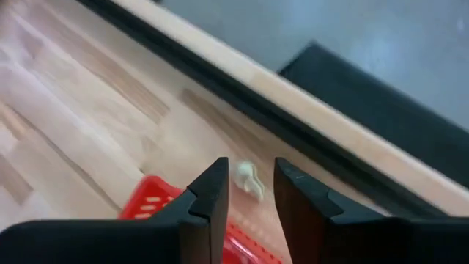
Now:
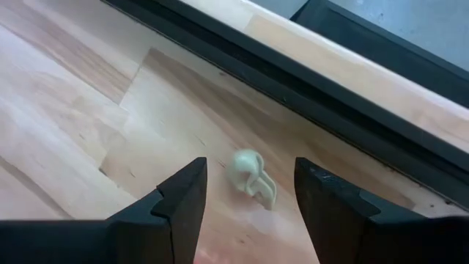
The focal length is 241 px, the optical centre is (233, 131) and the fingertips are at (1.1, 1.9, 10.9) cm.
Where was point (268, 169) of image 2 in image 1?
[259, 175]
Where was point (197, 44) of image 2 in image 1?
[218, 90]
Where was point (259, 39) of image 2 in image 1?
[257, 90]
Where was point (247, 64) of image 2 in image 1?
[249, 107]
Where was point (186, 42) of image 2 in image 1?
[209, 86]
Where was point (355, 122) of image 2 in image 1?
[316, 147]
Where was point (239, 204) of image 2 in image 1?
[238, 198]
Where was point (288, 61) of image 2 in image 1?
[274, 106]
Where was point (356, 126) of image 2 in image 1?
[316, 150]
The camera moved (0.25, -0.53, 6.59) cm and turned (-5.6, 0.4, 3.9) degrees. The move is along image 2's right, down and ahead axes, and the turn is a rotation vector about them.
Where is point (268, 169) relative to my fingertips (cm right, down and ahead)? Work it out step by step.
In image 1: (259, 175)
Lens distortion: small
With the camera's turn undone = (259, 175) rotated by (5.6, -0.4, -3.9) degrees = (259, 149)
Shift in y = 149 - 169 = -20 px
Pixels from centre = 149 - 131 = 18 px
Depth = (focal length * move down - pixels from centre * move ahead) / shift = (241 * (-0.53) - 18 * 6.59) / (-20) = (-127.73 - 118.62) / (-20) = -246.35 / (-20) = 12.3 cm
Right of the camera = (x - centre x) * depth / focal length = (268 - 233) * 12.3 / 241 = 1.8 cm
Down from the camera = (y - centre y) * depth / focal length = (169 - 131) * 12.3 / 241 = 1.9 cm
Offset = (right, down, depth) - fingertips = (1.8, 1.9, 12.3) - (1.1, 1.9, 10.9) = (0.7, 0.0, 1.4) cm
Would the fingertips close on that exact spot? maybe
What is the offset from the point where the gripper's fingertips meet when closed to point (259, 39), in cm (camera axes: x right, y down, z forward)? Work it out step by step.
In image 1: (257, 90)
Lens distortion: small
With the camera's turn undone = (257, 90) rotated by (5.6, -0.4, -3.9) degrees = (252, 64)
Shift in y = 64 - 39 = 25 px
Pixels from centre = 64 - 131 = -67 px
Depth = (focal length * move down - pixels from centre * move ahead) / shift = (241 * (-0.53) - (-67) * 6.59) / 25 = (-127.73 - (-441.53)) / 25 = 313.8 / 25 = 12.6 cm
Right of the camera = (x - centre x) * depth / focal length = (259 - 233) * 12.6 / 241 = 1.4 cm
Down from the camera = (y - centre y) * depth / focal length = (39 - 131) * 12.6 / 241 = -4.8 cm
Offset = (right, down, depth) - fingertips = (1.4, -4.8, 12.6) - (1.1, 1.9, 10.9) = (0.3, -6.7, 1.7) cm
Would the fingertips close on that exact spot? no
